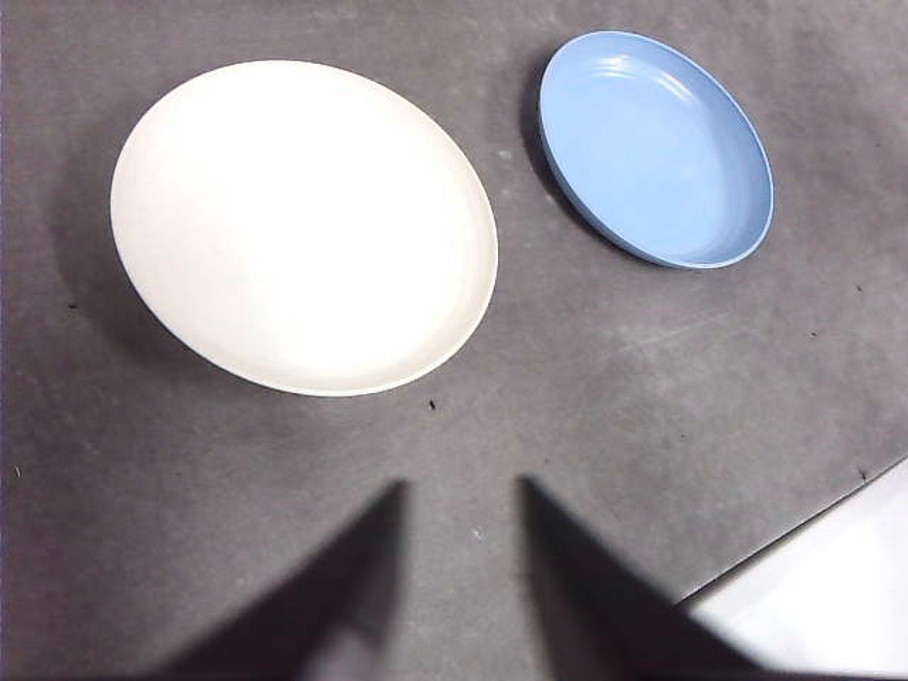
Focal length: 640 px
The breadth of the white plate located at (302, 226) is about 20.1cm.
In terms of distance to the camera, between the blue plate located at (656, 149) and the white plate located at (302, 226) the larger belongs to the blue plate.
